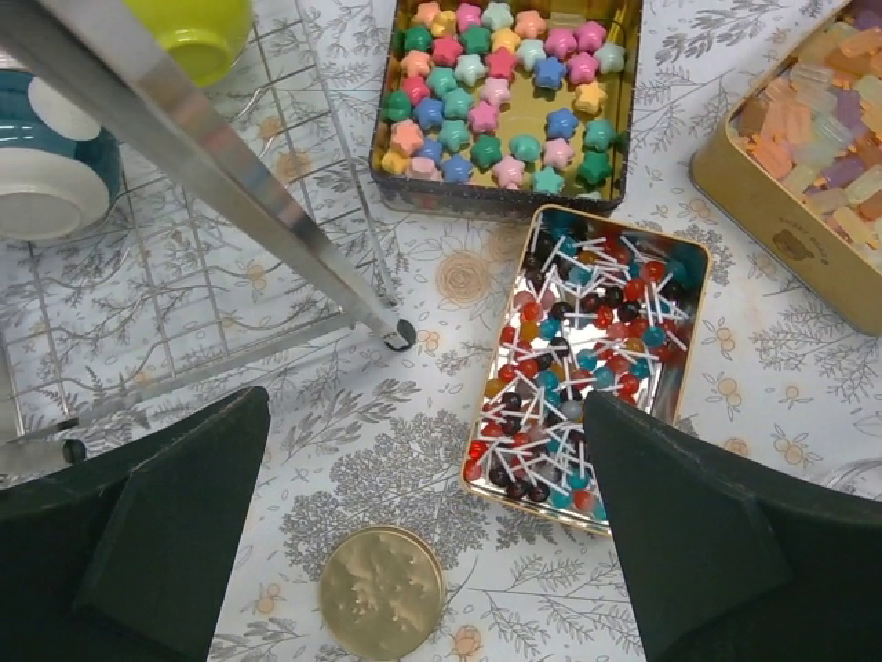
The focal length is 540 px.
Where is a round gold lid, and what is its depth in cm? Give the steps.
Pixel: (382, 593)
Edge pixels: (336, 548), (426, 637)
Span in the image = √((426 − 336)² + (637 − 548)²) = 127 px
Physical span ≈ 8.2 cm
Distance from the camera = focal length × physical span ÷ span in the image = 540 × 8.2 ÷ 127 = 34.9 cm
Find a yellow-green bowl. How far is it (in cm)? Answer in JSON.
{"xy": [193, 29], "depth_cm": 33.2}
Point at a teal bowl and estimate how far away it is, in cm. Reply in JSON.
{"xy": [48, 151], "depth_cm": 31.4}
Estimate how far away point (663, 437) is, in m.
0.106
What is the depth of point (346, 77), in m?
0.430
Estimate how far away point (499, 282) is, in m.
0.394
